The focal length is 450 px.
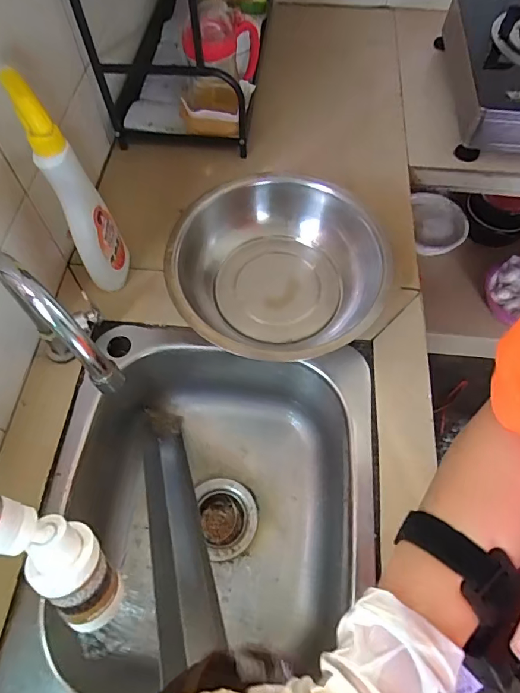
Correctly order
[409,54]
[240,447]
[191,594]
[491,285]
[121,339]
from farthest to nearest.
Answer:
[491,285] → [409,54] → [240,447] → [121,339] → [191,594]

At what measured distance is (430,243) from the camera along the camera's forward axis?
4.131ft

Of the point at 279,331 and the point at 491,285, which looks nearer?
the point at 279,331

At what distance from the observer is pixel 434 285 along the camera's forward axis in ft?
4.173

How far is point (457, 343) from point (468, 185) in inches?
24.08

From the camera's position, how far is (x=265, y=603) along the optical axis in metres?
0.611

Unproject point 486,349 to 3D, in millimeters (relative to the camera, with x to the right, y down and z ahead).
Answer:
(628, 7, 1267)

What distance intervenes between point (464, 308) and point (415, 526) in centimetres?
109.0

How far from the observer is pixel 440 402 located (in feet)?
4.088

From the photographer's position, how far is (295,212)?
646 millimetres

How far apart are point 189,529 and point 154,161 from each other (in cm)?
55.8

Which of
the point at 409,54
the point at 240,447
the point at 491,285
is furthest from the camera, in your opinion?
the point at 491,285

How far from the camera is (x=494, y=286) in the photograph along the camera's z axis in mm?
1216

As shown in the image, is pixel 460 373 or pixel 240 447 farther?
pixel 460 373

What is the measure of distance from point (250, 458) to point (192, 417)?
0.112 m

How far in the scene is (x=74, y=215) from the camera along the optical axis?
512 mm

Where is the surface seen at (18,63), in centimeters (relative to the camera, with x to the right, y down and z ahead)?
(-28.0, -32.9, 51.0)

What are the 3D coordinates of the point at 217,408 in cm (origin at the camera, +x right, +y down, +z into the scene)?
(-6.7, 9.6, 71.6)

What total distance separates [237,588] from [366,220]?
20.37 inches

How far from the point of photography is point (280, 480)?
0.687 metres

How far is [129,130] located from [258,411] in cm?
50.4

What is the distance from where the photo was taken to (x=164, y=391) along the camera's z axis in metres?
0.692

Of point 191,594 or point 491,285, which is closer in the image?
point 191,594
